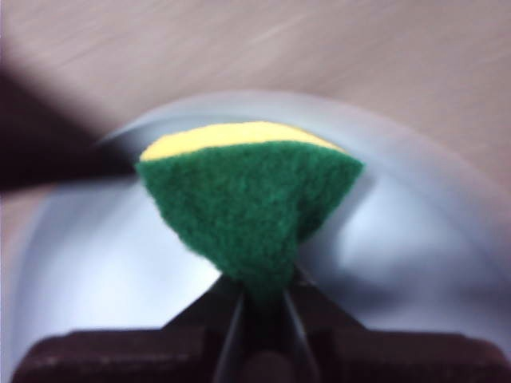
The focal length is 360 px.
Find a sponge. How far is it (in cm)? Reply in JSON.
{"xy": [243, 191], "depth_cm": 10.4}
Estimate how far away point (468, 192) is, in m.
0.315
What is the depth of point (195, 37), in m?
0.430
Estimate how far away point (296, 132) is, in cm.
12.1
